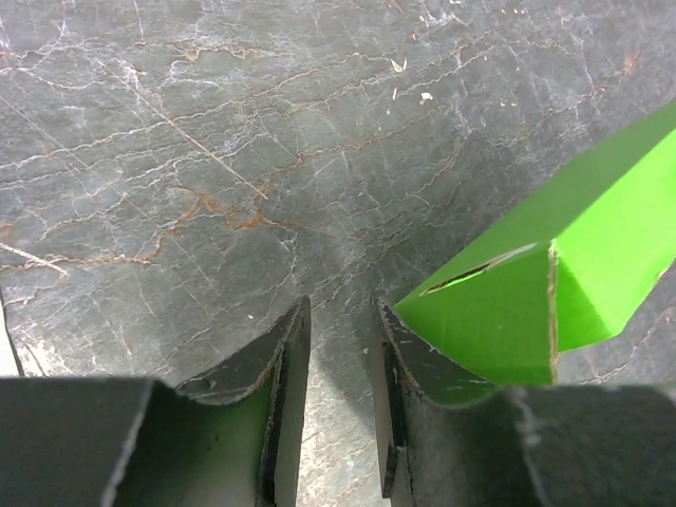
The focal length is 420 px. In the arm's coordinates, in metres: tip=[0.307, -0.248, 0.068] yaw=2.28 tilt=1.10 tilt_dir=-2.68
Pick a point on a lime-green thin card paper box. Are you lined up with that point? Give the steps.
Lime-green thin card paper box: at (555, 279)
Spot straight below the gripper: (289, 313)
Offset right in the image ≈ 0.016 m
Offset up in the image ≈ 0.003 m
Image right, in the arm's axes = (cos(yaw), sin(yaw)) = (cos(2.28), sin(2.28)) = (-0.651, 0.759)
Image up, in the arm's axes = (-sin(yaw), cos(yaw)) = (-0.759, -0.651)
Move = offset right × image right + offset up × image up = 0.016 × (-0.651, 0.759) + 0.003 × (-0.759, -0.651) = (-0.013, 0.010) m
New position = tip + move = (0.307, -0.248) + (-0.013, 0.010) = (0.294, -0.238) m
Distance to move = √((-0.013)² + 0.010²) = 0.016 m
Lined up (within 0.02 m)? 0.016 < 0.02, so yes
